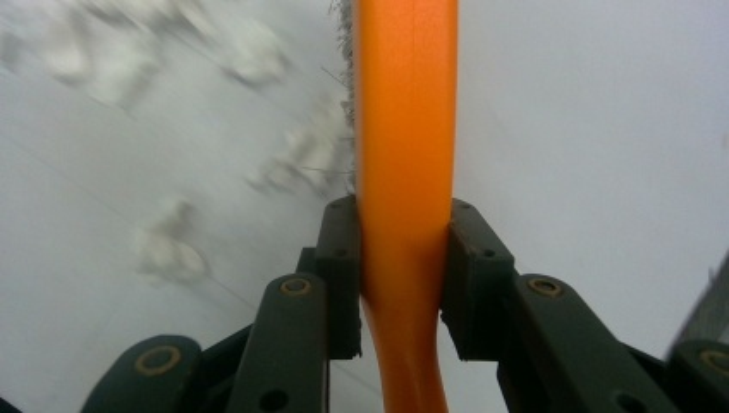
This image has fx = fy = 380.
Q1. What's the depth of the point at (196, 334) in this frame? Use a full sentence.
A1. The point at (196, 334) is at a depth of 18.6 centimetres.

Q2. What's the depth of the point at (54, 145) in this frame? Use a full sentence.
A2. The point at (54, 145) is at a depth of 18.9 centimetres.

Q3. What's the depth of the point at (544, 33) in this frame? Use a full sentence.
A3. The point at (544, 33) is at a depth of 19.2 centimetres.

